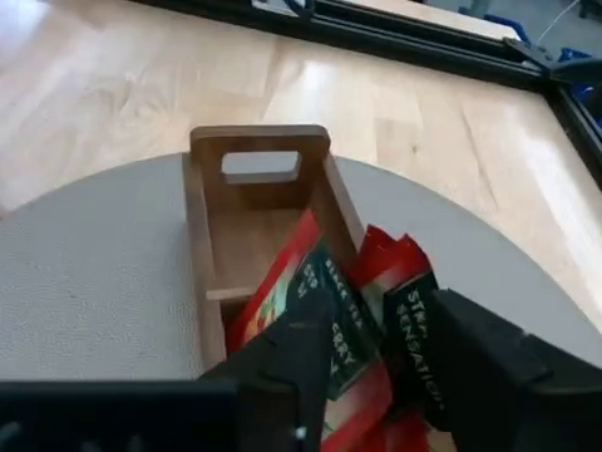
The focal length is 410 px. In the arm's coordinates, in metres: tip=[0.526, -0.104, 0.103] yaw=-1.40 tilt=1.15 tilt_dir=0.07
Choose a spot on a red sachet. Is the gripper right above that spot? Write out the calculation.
Red sachet: at (403, 315)
Spot straight below the gripper: (370, 312)
Gap right in the picture ≈ 0.009 m
Gap up in the picture ≈ -0.004 m
Picture right, in the arm's axes = (cos(yaw), sin(yaw)) = (cos(-1.40), sin(-1.40)) = (0.170, -0.985)
Picture up, in the arm's axes = (-sin(yaw), cos(yaw)) = (0.985, 0.170)
Move = gap right · picture right + gap up · picture up = 0.009 · (0.170, -0.985) + (-0.004) · (0.985, 0.170) = (-0.002, -0.010) m
Target = tip + move = (0.526, -0.104) + (-0.002, -0.010) = (0.524, -0.114) m
Distance to move = √((-0.002)² + (-0.010)²) = 0.010 m
Lined up (within 0.02 m)? 0.010 < 0.02, so yes
